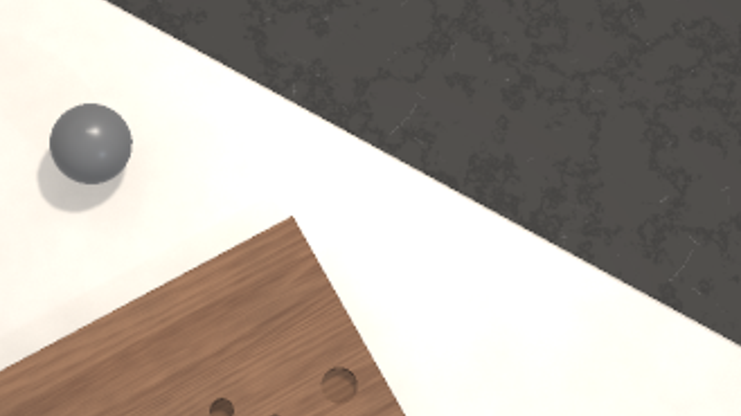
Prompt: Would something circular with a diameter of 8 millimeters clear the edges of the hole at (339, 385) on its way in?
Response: Yes

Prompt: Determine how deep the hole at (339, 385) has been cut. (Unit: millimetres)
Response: 7

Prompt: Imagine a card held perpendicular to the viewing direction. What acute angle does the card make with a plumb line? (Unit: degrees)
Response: 75

